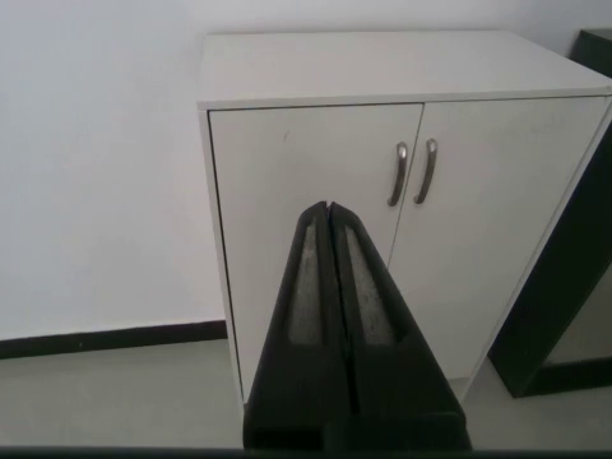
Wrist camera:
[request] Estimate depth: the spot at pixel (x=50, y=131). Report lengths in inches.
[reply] The camera is 29.3 in from the spot at pixel (x=50, y=131).
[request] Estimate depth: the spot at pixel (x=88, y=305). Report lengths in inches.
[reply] The camera is 39.8 in from the spot at pixel (x=88, y=305).
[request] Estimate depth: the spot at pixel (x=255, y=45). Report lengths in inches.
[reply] The camera is 26.0 in from the spot at pixel (x=255, y=45).
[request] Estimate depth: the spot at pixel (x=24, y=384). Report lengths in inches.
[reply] The camera is 39.7 in from the spot at pixel (x=24, y=384).
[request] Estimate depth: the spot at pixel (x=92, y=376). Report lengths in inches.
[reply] The camera is 40.8 in from the spot at pixel (x=92, y=376).
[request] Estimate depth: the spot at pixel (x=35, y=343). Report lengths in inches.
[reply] The camera is 41.0 in from the spot at pixel (x=35, y=343).
